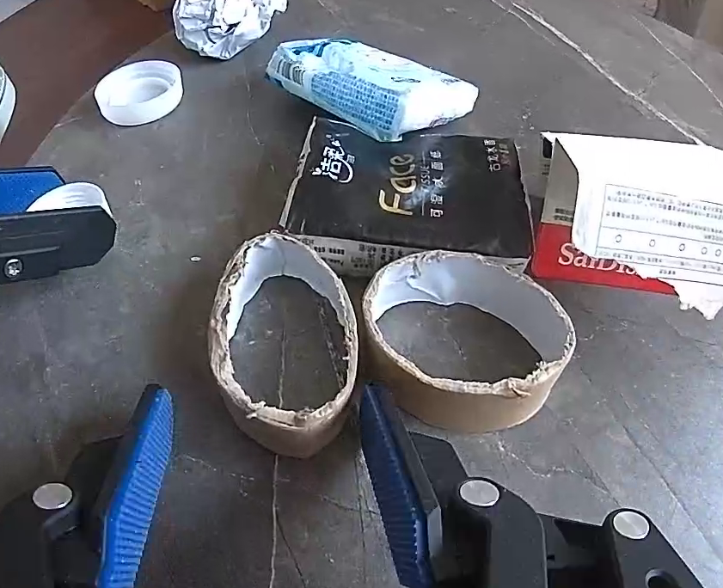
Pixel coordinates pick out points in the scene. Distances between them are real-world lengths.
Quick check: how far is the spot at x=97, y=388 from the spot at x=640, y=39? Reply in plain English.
About 0.364 metres apart.
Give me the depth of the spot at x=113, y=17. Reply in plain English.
That's 1.432 metres.
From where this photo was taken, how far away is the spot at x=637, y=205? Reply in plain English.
The spot at x=637, y=205 sits about 0.121 metres away.
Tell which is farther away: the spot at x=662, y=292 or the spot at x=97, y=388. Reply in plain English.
The farther one is the spot at x=662, y=292.
